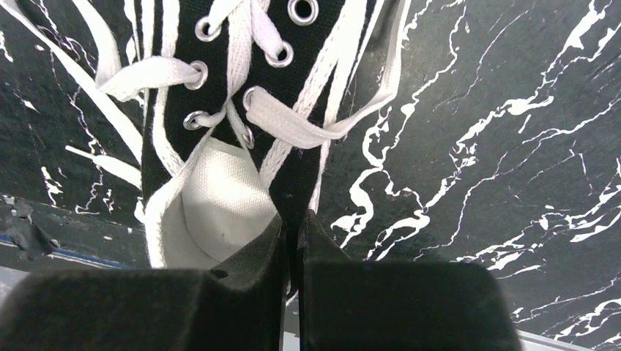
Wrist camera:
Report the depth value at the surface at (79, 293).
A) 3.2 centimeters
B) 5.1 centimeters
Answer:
A
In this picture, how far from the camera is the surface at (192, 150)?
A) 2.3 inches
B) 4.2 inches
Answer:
B
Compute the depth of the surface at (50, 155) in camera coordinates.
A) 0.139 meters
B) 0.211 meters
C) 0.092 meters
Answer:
B
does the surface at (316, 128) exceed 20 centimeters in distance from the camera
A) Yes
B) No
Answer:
B
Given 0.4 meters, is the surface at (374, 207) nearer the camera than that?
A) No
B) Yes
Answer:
B
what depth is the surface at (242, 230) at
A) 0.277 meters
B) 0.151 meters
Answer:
B
